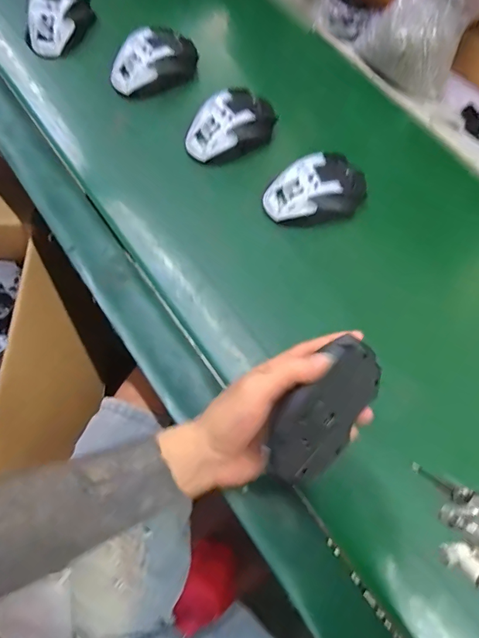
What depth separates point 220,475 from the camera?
311mm

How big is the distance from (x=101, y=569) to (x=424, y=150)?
0.735 m

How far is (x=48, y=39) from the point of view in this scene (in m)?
0.550

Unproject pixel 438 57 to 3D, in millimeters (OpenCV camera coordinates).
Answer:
(239, -316, 505)

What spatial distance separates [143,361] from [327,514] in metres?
0.620

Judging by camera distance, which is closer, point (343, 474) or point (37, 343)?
point (37, 343)

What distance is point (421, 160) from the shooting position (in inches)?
27.53

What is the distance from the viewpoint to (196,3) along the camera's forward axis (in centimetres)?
64.0

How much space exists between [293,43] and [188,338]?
0.551m

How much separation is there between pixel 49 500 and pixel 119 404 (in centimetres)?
16.3

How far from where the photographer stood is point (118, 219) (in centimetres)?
46.5

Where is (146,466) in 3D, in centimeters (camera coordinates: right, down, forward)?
(-6.8, 10.7, 30.5)

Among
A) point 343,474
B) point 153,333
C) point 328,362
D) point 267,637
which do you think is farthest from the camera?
point 343,474

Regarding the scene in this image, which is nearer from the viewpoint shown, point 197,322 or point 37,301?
point 197,322

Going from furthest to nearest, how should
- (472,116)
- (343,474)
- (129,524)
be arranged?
(343,474), (472,116), (129,524)

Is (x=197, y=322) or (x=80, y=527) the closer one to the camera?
(x=80, y=527)

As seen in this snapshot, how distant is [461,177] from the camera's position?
0.691 meters

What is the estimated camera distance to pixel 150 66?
521 mm

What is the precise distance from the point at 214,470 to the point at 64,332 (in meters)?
0.371

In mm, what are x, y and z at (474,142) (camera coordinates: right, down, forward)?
(295, -222, 528)

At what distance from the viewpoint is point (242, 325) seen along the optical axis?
42.1cm

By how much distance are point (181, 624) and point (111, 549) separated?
27.6 cm

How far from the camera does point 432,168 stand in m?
0.700
